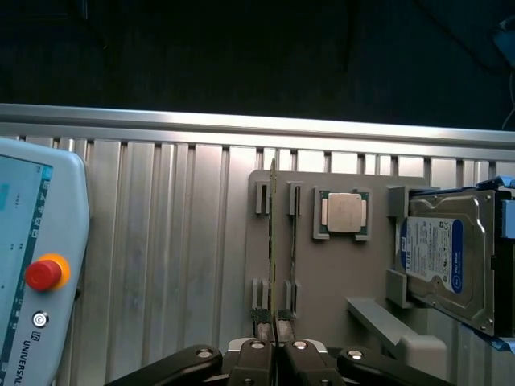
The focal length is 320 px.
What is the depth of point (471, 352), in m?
0.37
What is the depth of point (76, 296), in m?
0.34
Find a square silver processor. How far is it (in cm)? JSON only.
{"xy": [346, 219], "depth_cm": 34.8}
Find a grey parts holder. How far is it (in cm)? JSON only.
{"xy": [340, 267], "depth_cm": 35.9}
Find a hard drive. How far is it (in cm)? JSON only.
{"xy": [455, 256], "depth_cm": 25.3}
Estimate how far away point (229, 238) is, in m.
0.36
